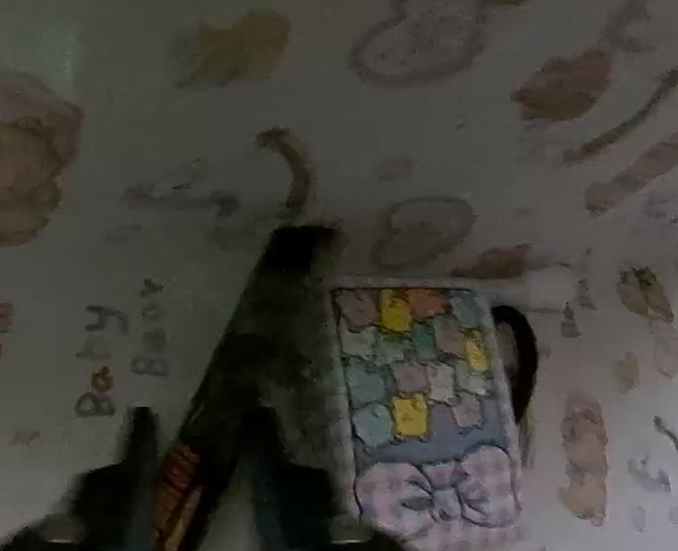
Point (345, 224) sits 0.139 meters from the camera.
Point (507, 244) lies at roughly 0.172 meters from the camera.
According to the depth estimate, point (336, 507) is 0.092 meters from the camera.
